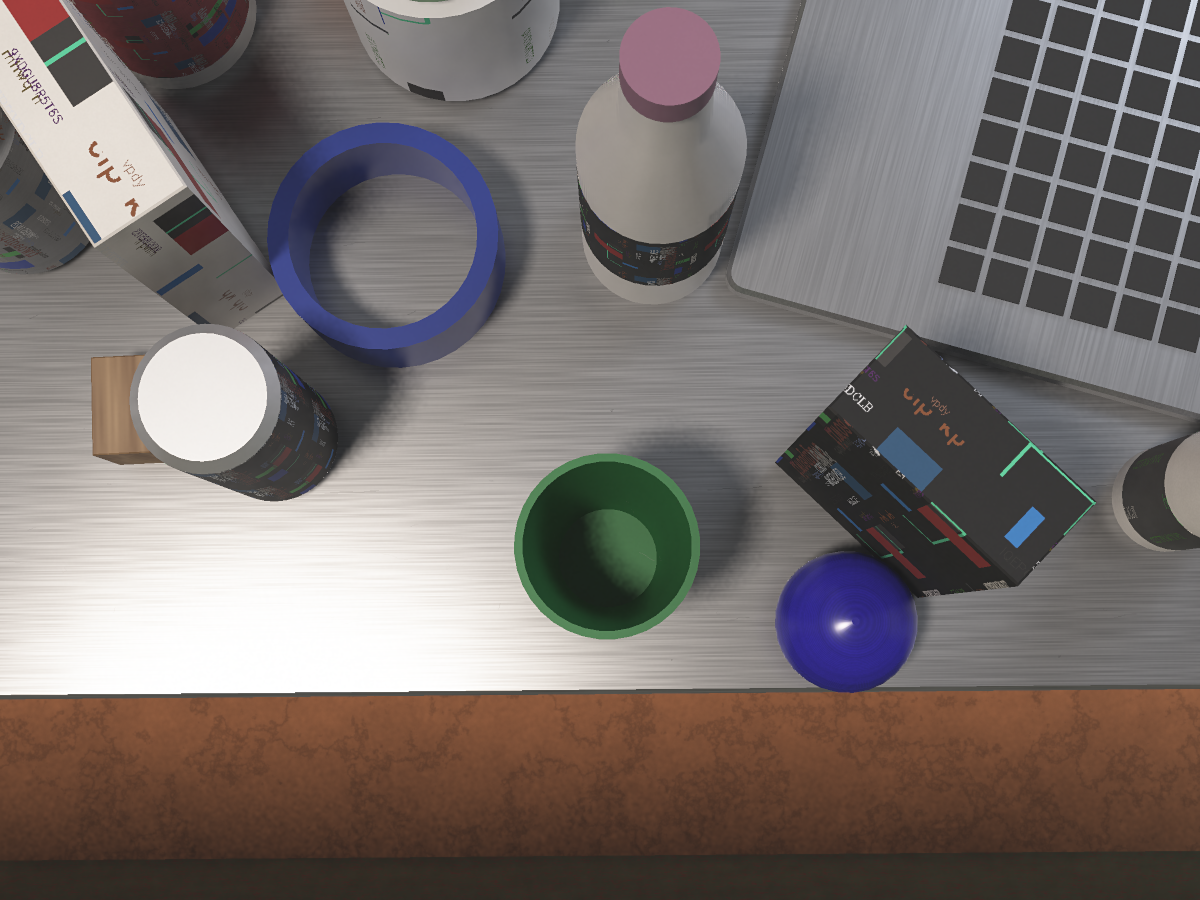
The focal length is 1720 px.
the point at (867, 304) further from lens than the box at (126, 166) Yes.
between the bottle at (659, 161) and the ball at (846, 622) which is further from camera That would be the ball.
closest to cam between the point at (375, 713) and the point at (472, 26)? It's the point at (472, 26).
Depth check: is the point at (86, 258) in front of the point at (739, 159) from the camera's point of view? No.
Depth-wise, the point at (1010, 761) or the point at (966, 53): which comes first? The point at (966, 53) is the nearer one.
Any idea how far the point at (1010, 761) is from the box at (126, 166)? Estimated: 117.8 centimetres.
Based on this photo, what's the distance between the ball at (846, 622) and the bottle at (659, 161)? Estimated: 20.5 centimetres.
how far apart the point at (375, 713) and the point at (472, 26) roughly 99.9 centimetres
